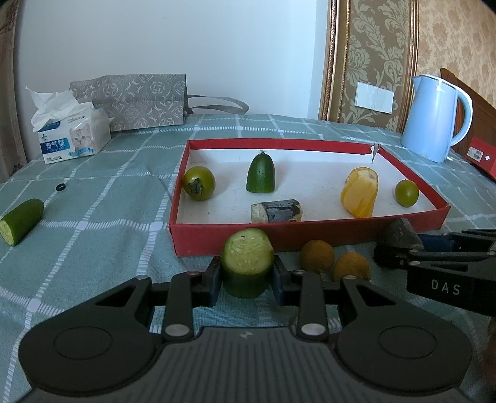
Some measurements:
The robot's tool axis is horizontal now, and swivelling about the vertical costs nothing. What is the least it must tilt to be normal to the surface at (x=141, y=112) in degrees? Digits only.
26

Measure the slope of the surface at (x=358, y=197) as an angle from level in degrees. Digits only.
84

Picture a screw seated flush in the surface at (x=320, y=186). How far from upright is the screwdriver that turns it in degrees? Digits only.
1

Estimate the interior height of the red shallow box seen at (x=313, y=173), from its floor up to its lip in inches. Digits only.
1.3

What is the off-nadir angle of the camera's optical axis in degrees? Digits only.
57

